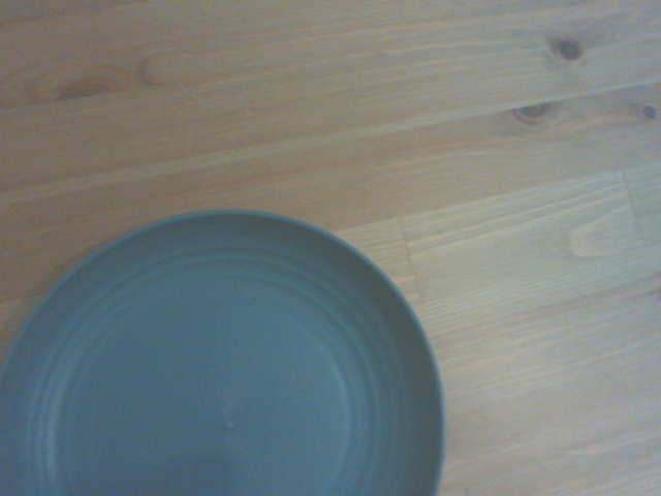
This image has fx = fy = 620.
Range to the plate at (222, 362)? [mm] 297 mm
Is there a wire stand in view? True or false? false
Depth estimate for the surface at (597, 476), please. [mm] 322 mm
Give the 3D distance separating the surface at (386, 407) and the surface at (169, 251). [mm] 129 mm
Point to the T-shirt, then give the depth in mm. I don't see the T-shirt anywhere in the frame.
